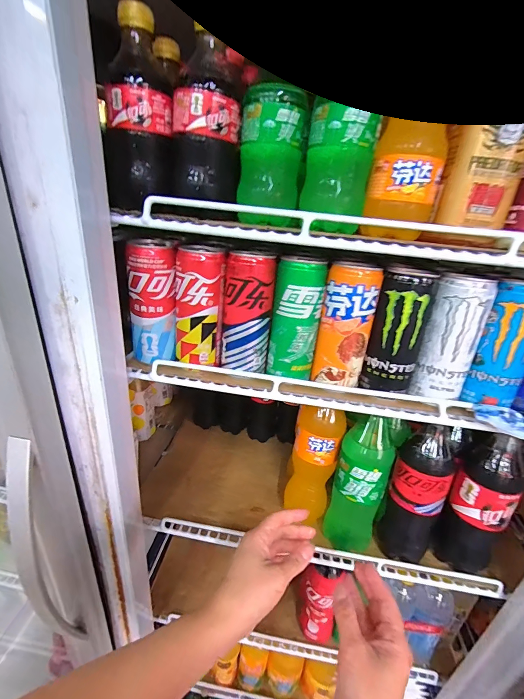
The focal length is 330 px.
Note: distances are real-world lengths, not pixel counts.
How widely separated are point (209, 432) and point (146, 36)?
633mm

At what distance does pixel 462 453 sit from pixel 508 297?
9.32 inches

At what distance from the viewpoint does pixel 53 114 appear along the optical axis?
0.240 m

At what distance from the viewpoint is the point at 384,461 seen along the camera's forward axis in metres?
0.443

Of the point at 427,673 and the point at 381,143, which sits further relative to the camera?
the point at 427,673

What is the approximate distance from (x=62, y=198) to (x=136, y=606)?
0.594m

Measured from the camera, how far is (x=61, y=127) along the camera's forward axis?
0.800 feet

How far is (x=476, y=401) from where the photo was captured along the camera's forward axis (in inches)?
14.67

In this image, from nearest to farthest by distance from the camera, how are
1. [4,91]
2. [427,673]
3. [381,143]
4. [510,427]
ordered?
[4,91] < [381,143] < [510,427] < [427,673]

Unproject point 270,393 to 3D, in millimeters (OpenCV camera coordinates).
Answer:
(10, 53, 387)

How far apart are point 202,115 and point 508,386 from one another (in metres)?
0.407

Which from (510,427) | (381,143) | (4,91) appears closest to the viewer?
(4,91)

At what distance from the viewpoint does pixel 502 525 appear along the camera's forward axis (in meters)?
0.429

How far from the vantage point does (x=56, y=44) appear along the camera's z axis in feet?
0.752

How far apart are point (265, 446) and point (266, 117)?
592 mm

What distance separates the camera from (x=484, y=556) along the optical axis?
46.8 centimetres

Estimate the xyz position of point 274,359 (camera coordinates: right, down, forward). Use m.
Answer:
(0.014, 0.013, 0.391)

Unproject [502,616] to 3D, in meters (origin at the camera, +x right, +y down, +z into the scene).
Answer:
(0.337, 0.377, 0.451)

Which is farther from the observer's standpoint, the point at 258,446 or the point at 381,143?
the point at 258,446

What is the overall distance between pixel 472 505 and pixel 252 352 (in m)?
0.364

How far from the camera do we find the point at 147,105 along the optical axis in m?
0.304

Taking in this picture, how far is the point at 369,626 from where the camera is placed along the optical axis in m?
0.334

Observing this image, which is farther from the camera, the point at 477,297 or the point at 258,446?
the point at 258,446
